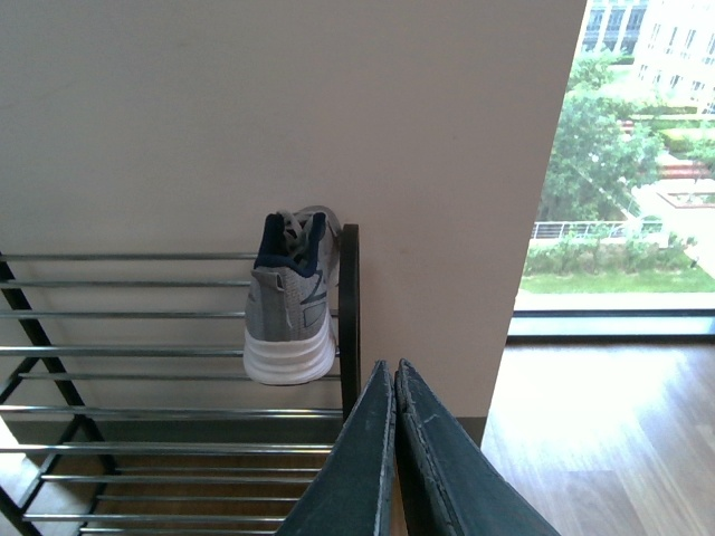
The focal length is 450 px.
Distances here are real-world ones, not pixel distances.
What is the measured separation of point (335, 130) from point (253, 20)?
0.450 feet

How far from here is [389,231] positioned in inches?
22.98

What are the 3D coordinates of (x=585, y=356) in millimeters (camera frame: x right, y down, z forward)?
(587, 215, 1137)

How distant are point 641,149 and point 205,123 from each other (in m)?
1.000

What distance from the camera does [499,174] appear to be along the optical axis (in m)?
0.541

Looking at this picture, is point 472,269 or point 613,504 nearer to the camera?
point 472,269

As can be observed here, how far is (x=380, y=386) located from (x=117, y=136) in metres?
0.540

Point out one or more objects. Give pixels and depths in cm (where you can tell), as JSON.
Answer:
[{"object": "rack", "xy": [349, 314], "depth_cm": 43.4}, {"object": "window", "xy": [626, 168]}]

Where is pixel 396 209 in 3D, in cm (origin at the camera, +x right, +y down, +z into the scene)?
(4.9, -8.1, 56.6)

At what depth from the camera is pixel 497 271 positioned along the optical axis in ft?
2.052

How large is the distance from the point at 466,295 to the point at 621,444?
56.9 cm

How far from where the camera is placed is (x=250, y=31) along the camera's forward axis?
0.452 metres

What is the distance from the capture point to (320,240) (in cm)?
40.3

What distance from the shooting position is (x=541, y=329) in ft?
3.920

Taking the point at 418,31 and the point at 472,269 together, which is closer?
the point at 418,31

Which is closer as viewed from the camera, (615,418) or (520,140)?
(520,140)

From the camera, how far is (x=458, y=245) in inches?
23.59

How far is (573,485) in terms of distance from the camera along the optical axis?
0.836 m
